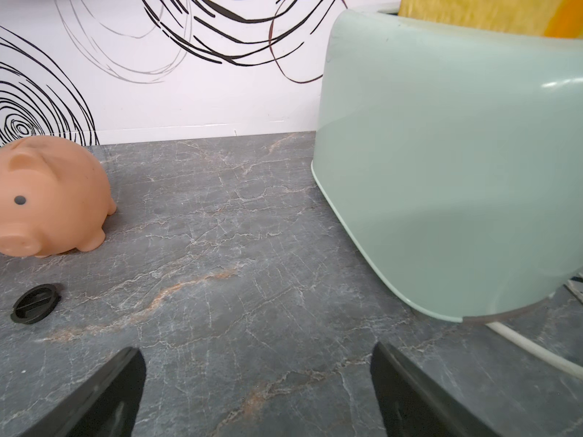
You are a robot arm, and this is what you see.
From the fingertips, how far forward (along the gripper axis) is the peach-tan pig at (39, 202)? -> The remaining forward travel before the fingers are even with the peach-tan pig at (39, 202) is 12.6 cm.
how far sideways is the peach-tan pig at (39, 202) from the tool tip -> The TCP must translate sideways to align with the peach-tan pig at (39, 202), by 18.9 cm left.
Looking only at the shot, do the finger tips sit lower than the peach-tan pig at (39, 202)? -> Yes.
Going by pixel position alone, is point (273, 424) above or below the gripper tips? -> Point (273, 424) appears below the gripper tips in the photo.
